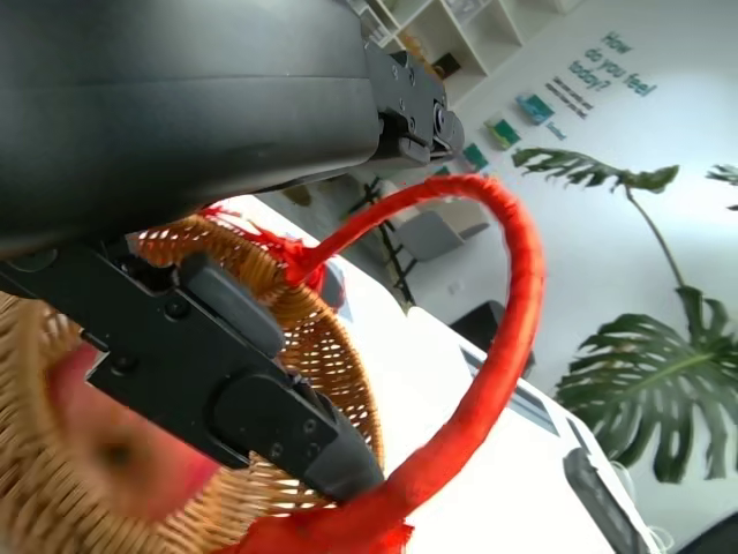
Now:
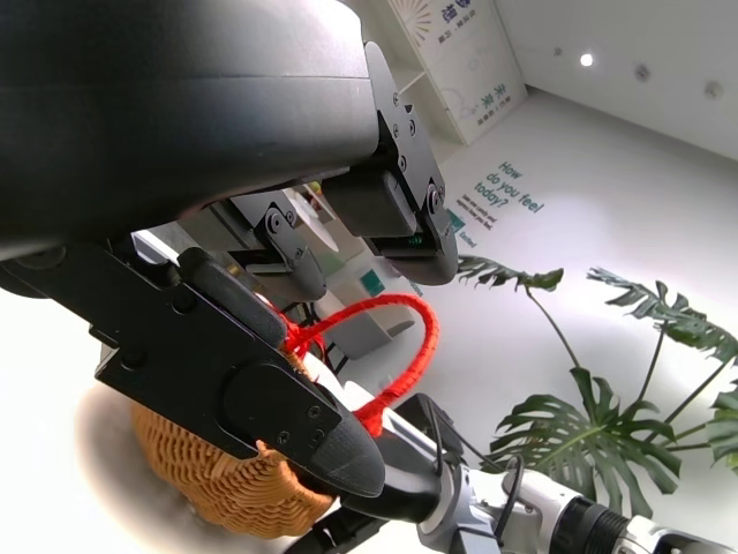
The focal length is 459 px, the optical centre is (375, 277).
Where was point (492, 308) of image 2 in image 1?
[585, 212]
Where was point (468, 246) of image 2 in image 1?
[557, 139]
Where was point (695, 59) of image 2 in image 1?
out of view
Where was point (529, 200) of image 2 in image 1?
[637, 80]
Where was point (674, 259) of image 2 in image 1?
out of view
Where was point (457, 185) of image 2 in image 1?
[547, 64]
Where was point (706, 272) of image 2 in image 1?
out of view
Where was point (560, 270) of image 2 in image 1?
[675, 168]
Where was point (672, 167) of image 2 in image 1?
out of view
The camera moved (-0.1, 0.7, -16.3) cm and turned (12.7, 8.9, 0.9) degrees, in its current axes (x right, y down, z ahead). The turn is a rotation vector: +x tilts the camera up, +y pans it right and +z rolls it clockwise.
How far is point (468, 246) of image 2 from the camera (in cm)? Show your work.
Match in image 1: (557, 139)
Lens distortion: small
Corrected for the turn = (557, 139) rotated by (-12.7, -8.9, -0.9) degrees = (472, 246)
Shift in x = 472 - 468 = 4 px, too small to triangulate
Depth by eye ≈ 338.4 cm
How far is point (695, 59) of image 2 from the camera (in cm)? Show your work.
Match in image 1: out of view, so can't triangulate
Depth by eye ≈ 232.4 cm
